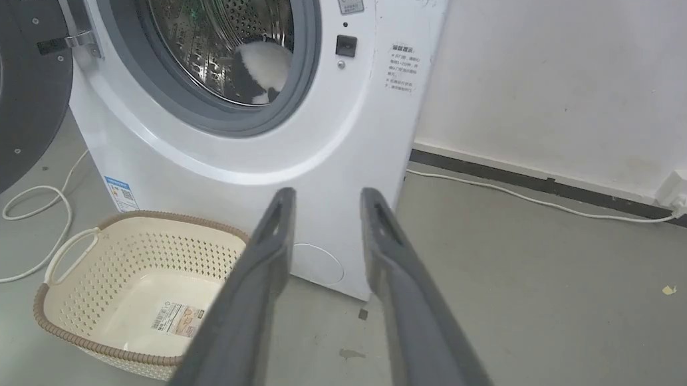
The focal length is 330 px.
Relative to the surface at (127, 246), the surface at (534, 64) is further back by 17.7 cm.
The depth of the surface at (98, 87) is 50.0 cm.
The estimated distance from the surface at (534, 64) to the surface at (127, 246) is 96.2 cm.
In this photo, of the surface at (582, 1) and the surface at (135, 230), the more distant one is the surface at (582, 1).
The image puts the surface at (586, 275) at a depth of 75.8 cm.
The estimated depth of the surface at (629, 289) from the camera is 73.7 cm.
